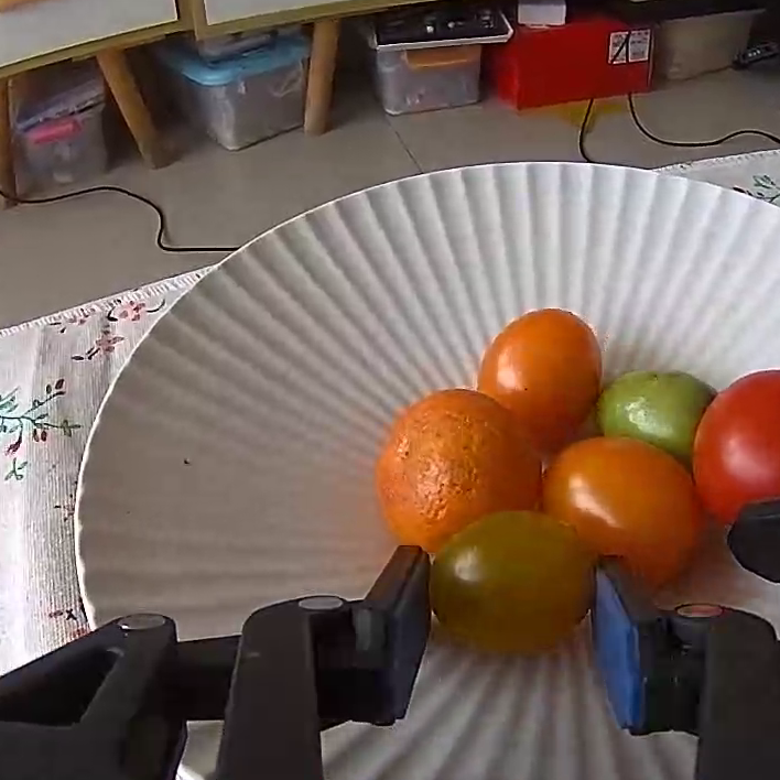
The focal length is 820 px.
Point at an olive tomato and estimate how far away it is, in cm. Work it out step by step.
Location: (512, 582)
Edges: (514, 511), (514, 656)
Size in the image = 656 - 511 = 145 px
Real size ~ 2.8 cm
Distance from the camera = focal length * real size / size in the image = 820 * 2.8 / 145 = 15.8 cm
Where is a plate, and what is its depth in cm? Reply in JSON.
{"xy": [226, 400], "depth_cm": 18.7}
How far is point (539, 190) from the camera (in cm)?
24.2
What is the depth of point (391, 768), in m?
0.124
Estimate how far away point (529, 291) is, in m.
0.230
